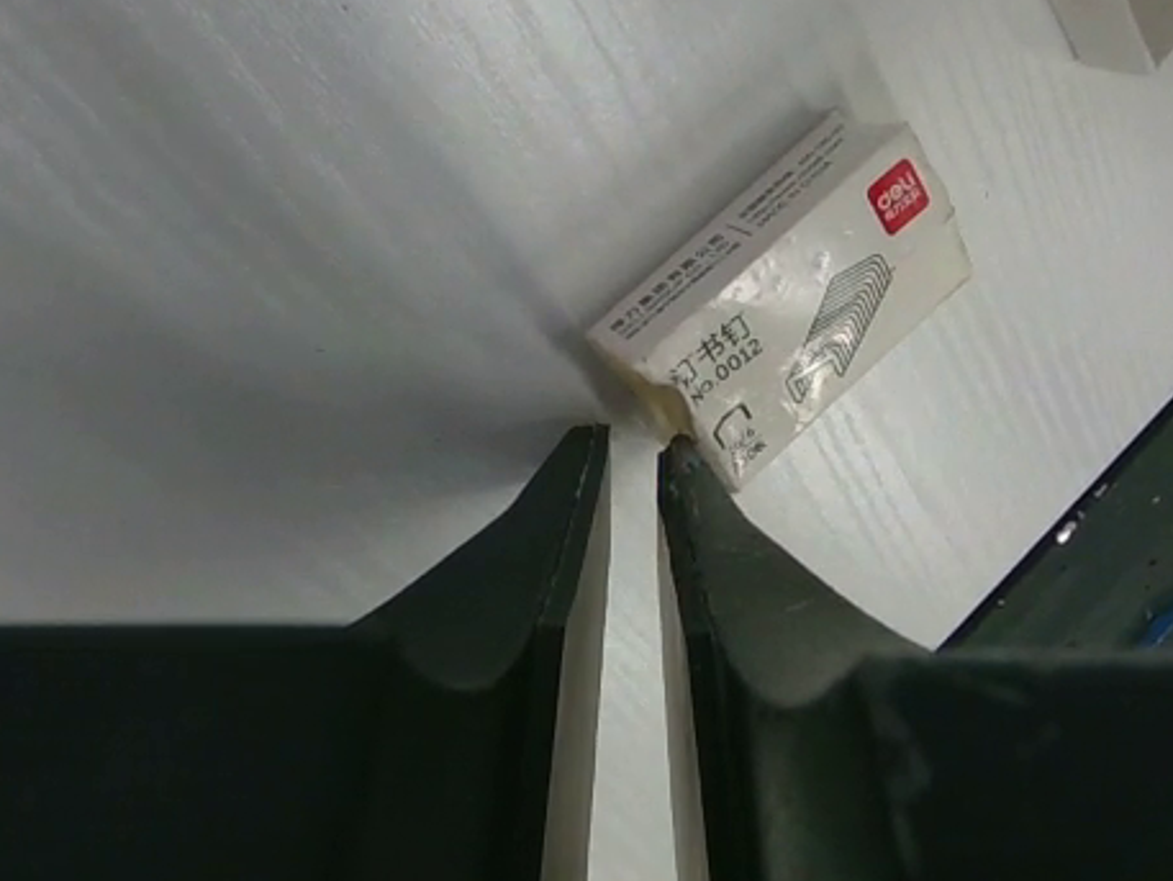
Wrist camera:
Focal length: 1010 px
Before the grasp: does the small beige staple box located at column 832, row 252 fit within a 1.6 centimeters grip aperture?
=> no
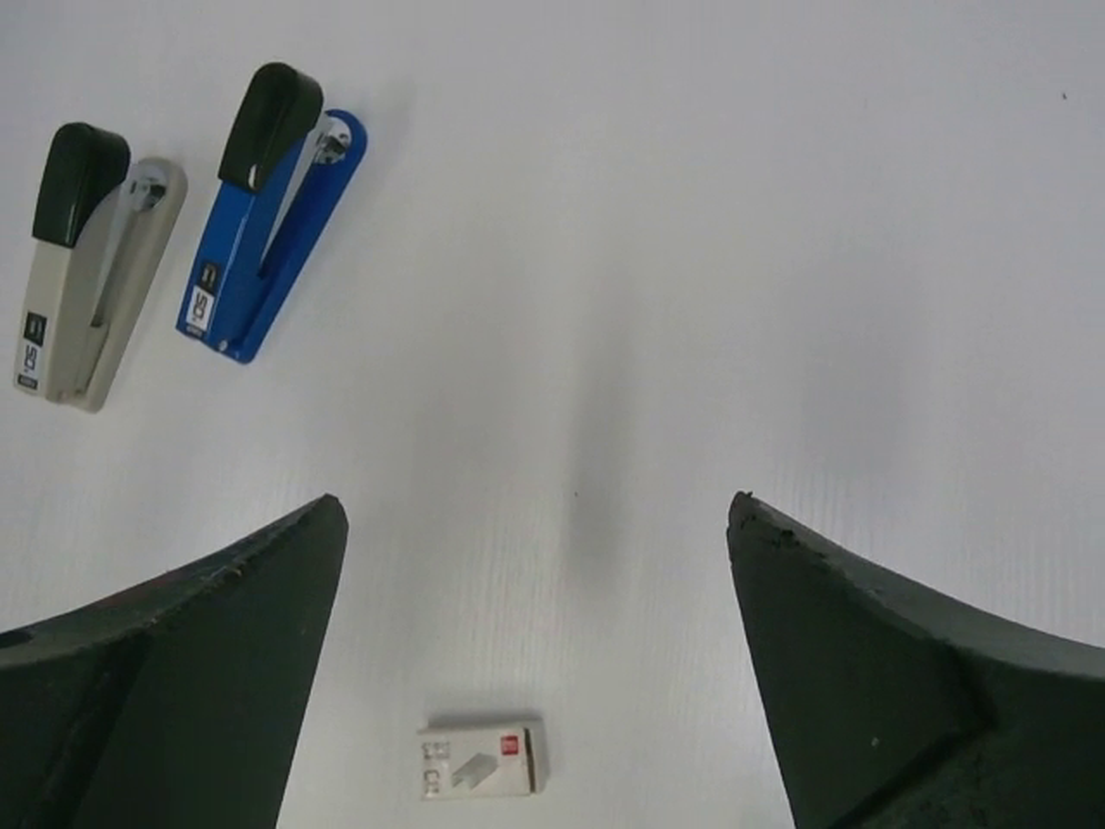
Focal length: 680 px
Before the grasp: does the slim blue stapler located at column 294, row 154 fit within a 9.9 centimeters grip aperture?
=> yes
